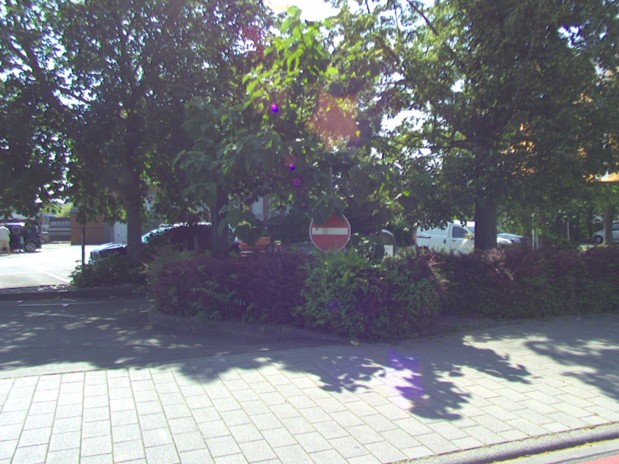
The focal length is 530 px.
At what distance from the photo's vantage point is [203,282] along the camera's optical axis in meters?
7.64

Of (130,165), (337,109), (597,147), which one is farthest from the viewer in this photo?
(130,165)

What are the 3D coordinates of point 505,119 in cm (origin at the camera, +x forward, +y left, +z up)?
(984, -361, 201)

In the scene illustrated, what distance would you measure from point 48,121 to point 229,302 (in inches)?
382

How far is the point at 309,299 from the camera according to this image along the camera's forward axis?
22.1ft

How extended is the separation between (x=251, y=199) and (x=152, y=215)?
5.23 metres

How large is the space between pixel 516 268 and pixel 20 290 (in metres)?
11.5

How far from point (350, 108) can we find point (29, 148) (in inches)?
353

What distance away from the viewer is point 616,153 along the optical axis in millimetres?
8873

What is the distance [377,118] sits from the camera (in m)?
8.09

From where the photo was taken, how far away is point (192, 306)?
782 centimetres

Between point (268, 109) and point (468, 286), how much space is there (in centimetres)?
383

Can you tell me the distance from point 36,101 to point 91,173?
2.08m

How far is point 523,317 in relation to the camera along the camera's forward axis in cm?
743

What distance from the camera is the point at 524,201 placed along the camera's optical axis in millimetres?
10266

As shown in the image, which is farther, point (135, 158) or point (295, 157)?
point (135, 158)

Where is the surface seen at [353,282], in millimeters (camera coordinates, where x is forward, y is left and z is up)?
(6498, -537, -591)

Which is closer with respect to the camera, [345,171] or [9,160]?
[345,171]

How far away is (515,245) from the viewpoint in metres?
7.43

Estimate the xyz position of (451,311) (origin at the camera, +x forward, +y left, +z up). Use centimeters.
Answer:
(784, -208, -112)

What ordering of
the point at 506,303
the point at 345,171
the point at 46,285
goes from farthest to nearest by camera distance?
1. the point at 46,285
2. the point at 345,171
3. the point at 506,303

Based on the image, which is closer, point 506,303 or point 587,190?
point 506,303

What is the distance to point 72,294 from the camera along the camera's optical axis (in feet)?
42.7
